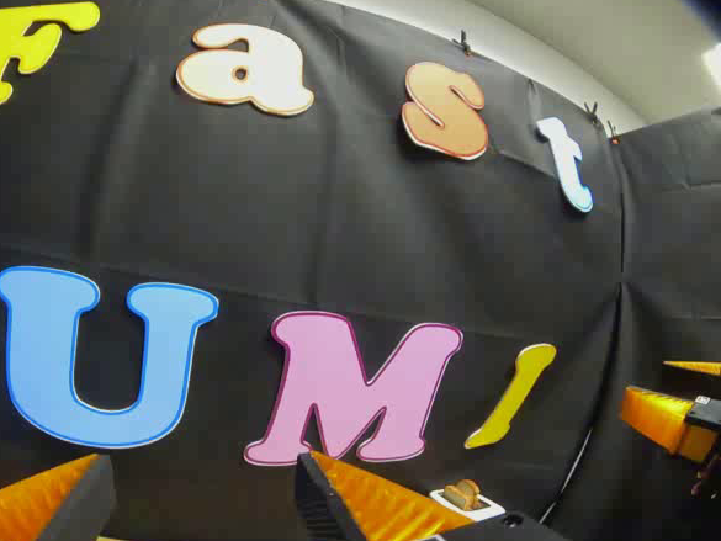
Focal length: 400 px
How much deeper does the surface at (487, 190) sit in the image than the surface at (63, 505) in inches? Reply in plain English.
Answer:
Roughly 26.0 inches.
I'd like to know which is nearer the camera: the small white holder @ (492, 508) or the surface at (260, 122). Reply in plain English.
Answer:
The surface at (260, 122), I think.
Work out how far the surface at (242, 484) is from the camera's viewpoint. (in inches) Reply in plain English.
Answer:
Estimated at 21.9 inches.
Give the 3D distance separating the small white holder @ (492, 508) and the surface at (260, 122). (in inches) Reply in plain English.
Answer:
Close to 38.8 inches.
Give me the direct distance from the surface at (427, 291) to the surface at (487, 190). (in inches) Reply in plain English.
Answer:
My estimate is 10.2 inches.
